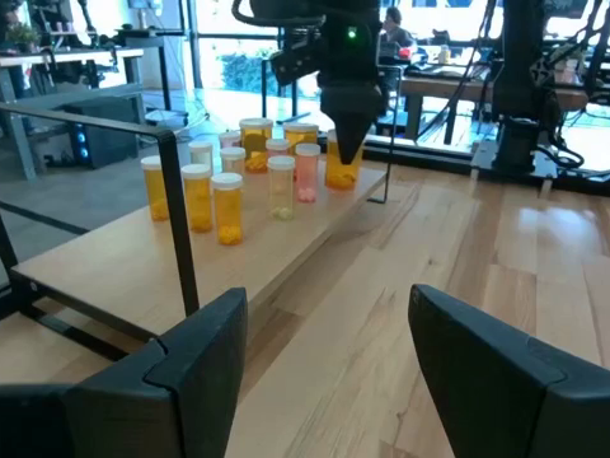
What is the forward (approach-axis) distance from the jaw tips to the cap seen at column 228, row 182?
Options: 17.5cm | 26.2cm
26.2cm
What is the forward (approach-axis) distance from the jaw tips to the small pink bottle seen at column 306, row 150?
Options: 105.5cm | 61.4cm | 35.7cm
35.7cm
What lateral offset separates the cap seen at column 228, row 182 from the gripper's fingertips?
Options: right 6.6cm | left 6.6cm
left 6.6cm
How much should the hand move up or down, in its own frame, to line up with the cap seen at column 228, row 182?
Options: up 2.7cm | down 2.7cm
down 2.7cm
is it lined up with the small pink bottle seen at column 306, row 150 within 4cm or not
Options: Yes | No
Yes
